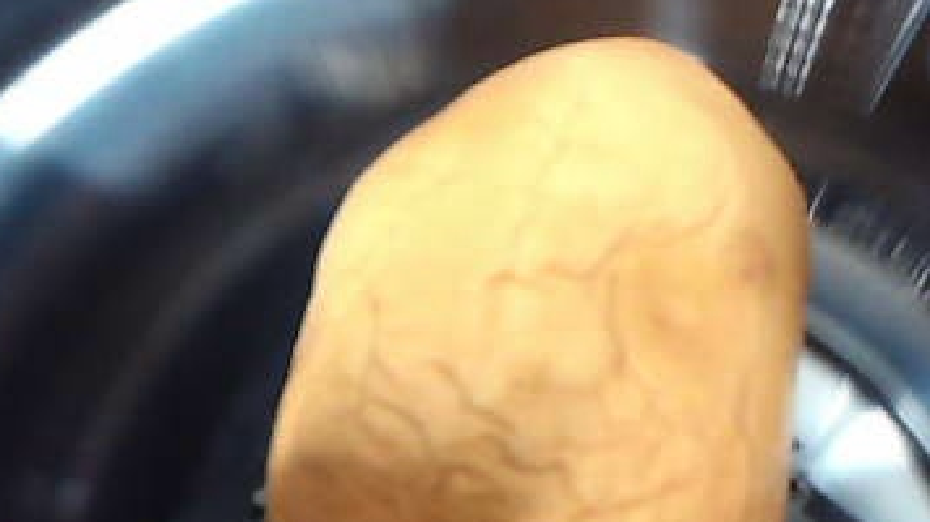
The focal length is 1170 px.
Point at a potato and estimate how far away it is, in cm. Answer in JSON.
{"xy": [542, 455], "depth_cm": 9.4}
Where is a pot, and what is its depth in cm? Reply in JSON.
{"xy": [74, 165], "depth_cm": 17.0}
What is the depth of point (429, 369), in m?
0.097
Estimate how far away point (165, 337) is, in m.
0.210
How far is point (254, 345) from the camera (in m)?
0.219
